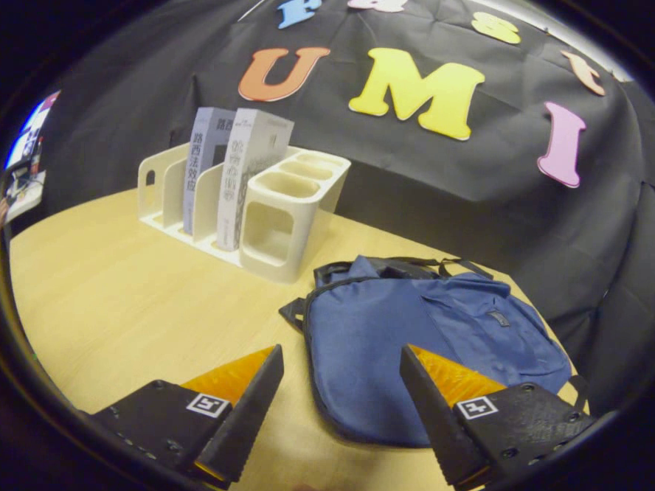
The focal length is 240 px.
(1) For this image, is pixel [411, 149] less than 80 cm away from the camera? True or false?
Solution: True.
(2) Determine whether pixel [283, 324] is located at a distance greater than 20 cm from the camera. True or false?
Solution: True.
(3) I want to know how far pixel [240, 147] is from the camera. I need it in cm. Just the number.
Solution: 30.1
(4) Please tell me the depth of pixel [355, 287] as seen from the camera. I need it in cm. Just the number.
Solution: 26.8
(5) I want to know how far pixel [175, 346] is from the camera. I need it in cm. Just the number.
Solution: 18.4
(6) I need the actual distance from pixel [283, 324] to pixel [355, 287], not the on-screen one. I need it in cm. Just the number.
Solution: 9.6
